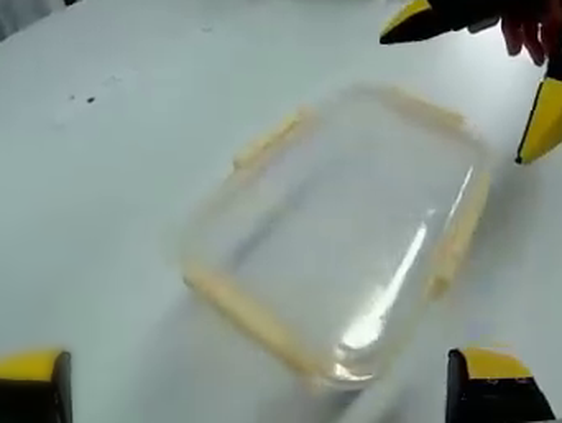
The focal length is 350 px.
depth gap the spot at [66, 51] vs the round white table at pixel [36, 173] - 19.5 centimeters.
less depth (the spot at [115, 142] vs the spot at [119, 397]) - The spot at [119, 397].
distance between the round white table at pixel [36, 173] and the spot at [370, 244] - 30.7 centimeters.
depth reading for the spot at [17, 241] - 22.8 centimeters.
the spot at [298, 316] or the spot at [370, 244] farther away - The spot at [370, 244].
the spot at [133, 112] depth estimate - 33.2 centimeters.
